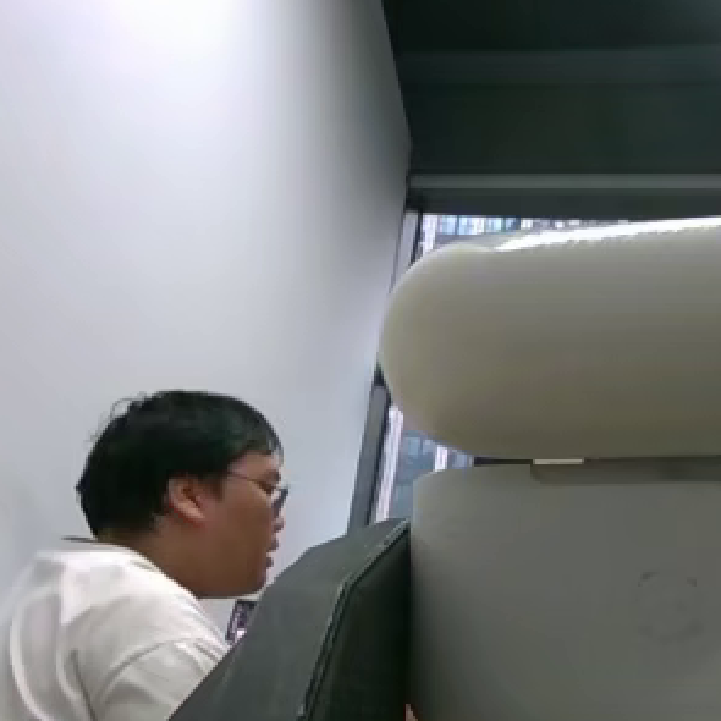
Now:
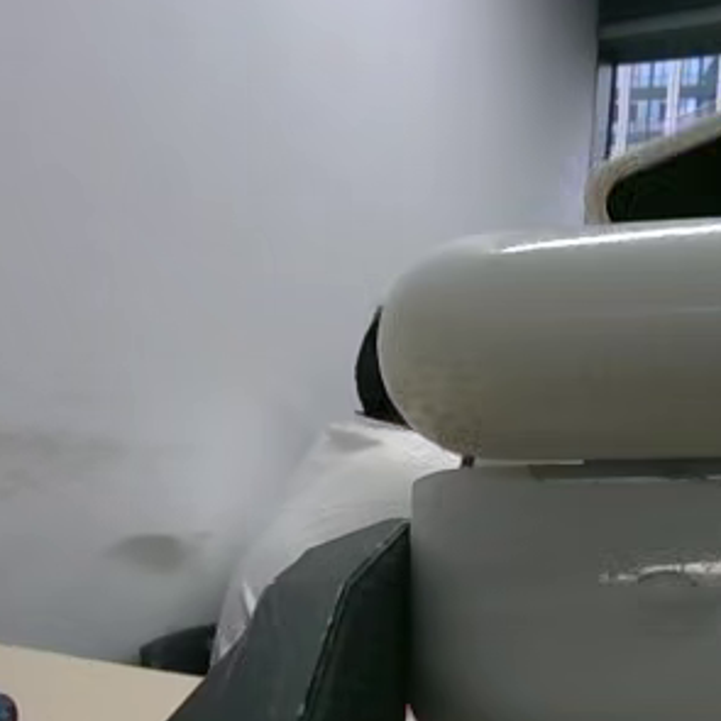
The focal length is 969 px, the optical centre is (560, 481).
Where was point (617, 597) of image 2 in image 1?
moved
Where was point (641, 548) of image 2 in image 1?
moved
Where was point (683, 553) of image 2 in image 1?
moved
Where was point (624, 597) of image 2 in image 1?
moved
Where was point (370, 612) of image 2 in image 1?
on the gripper
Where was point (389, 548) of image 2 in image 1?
on the gripper
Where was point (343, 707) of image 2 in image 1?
on the gripper
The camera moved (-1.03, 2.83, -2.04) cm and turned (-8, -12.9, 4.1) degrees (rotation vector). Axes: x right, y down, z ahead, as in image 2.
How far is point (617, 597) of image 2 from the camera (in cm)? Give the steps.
In image 1: it moved, so can't triangulate
Depth: about 8.7 cm
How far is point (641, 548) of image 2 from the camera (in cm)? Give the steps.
In image 1: it moved, so can't triangulate
Depth: about 8.8 cm
